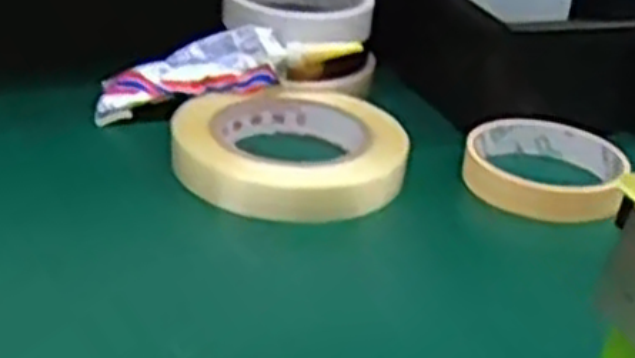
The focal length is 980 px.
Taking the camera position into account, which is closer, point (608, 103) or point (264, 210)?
point (264, 210)

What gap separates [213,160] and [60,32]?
18.3 centimetres

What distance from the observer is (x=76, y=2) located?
23.58 inches

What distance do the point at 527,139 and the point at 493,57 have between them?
5.5 cm

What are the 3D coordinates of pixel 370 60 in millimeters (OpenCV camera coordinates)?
(33, -73, 614)

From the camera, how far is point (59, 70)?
0.61 metres

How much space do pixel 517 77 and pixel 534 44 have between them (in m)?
0.02

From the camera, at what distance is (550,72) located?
582 millimetres

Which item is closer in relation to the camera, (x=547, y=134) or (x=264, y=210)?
(x=264, y=210)

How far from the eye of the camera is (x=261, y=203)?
480 millimetres

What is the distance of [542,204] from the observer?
0.50 metres

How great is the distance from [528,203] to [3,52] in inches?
13.09

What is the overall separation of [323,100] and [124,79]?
0.11 m

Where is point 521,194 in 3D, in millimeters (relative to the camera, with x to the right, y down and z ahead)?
(103, 8, 499)

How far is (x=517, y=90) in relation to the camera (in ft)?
1.93

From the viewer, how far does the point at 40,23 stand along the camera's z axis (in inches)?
23.86

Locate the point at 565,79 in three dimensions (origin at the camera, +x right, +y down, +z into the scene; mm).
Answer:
(146, -59, 584)

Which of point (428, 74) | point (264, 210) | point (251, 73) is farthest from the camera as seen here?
point (428, 74)

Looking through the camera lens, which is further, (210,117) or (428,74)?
(428,74)

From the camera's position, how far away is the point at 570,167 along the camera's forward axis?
0.56m

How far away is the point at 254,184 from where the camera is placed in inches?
18.88

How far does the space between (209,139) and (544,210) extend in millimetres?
173

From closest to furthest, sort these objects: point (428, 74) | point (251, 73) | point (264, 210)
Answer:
point (264, 210), point (251, 73), point (428, 74)
